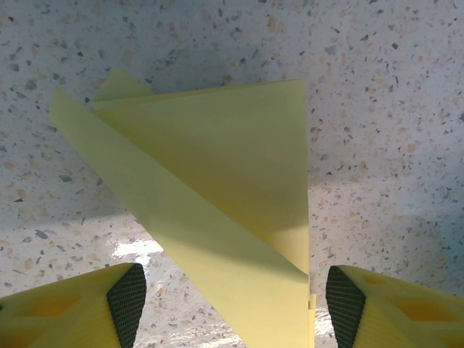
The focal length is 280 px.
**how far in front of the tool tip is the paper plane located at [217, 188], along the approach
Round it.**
3 centimetres

